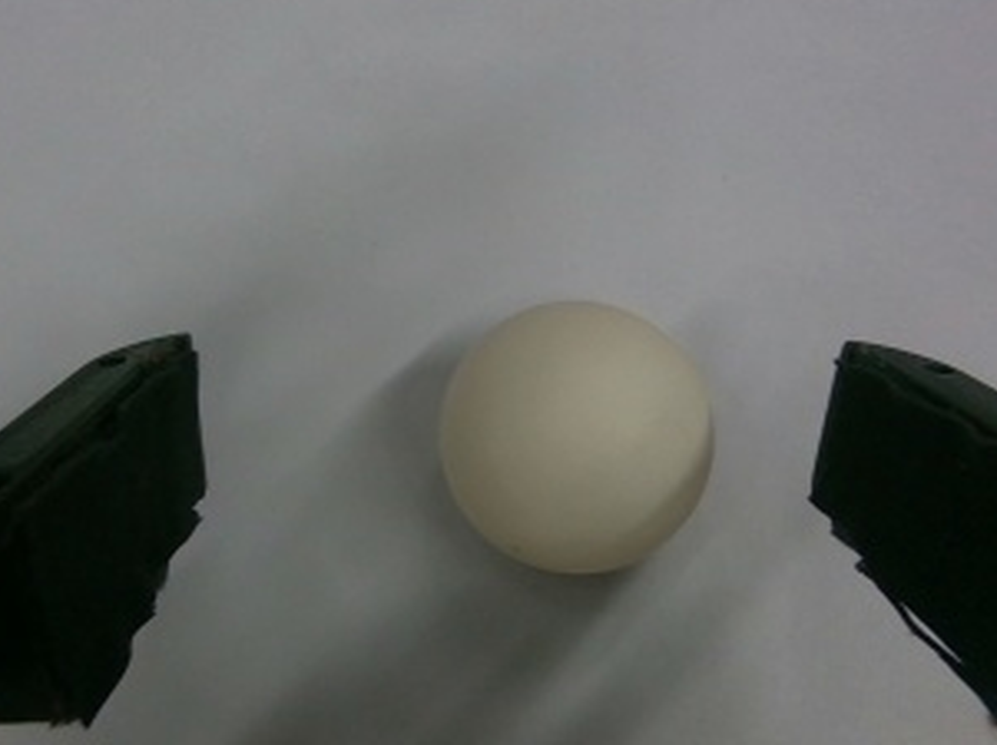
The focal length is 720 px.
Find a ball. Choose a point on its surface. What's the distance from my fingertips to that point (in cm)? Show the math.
Where the fingertips would meet: at (505, 396), depth ~ 11.4 cm
Ball: at (577, 412), depth ~ 9.3 cm
Forward = object depth - fingertip depth = 9.3 - 11.4 = -2.1 cm
Right of the fingertips ~ 0.8 cm
Down from the fingertips ~ 0.1 cm
Total distance = sqrt(forward**2 + right**2 + down**2) = sqrt((-2.1)**2 + 0.8**2 + 0.1**2) = 2.2 cm
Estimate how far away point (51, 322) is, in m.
0.130
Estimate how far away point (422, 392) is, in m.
0.131
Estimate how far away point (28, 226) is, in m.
0.135
